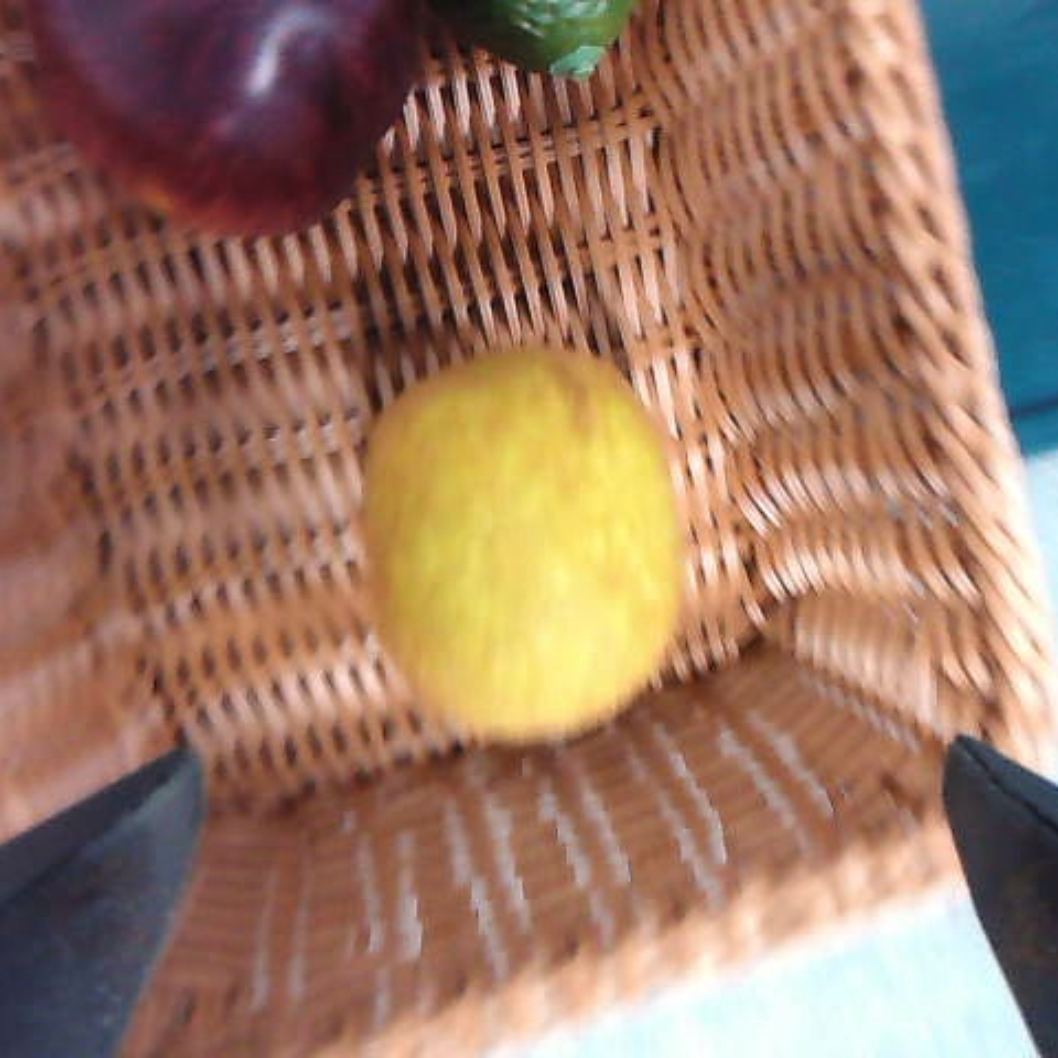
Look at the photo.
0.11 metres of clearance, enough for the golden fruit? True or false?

True

